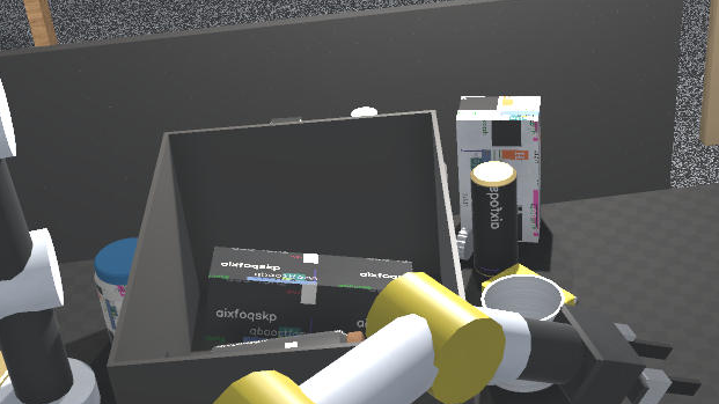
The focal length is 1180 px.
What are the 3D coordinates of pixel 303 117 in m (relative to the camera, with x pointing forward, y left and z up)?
(1.795, 0.084, 0.128)

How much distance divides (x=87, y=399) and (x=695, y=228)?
752mm

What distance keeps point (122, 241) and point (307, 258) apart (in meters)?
0.246

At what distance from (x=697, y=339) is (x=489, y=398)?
0.244m

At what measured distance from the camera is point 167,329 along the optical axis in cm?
120.3

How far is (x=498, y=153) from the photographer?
1392 mm

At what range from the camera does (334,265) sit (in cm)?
118.8

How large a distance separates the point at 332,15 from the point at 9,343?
753 millimetres

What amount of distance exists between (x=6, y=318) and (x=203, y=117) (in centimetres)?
67.5

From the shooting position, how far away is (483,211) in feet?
4.418

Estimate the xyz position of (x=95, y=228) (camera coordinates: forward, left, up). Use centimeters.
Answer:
(186.4, 41.5, -4.2)

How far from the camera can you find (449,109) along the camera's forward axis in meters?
1.810

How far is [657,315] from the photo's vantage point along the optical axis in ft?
4.295

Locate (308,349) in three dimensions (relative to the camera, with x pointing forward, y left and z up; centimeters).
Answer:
(96.5, 4.2, -12.1)

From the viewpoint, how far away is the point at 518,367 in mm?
890

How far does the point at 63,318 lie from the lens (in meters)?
1.402

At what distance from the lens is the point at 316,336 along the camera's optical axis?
1.110 meters
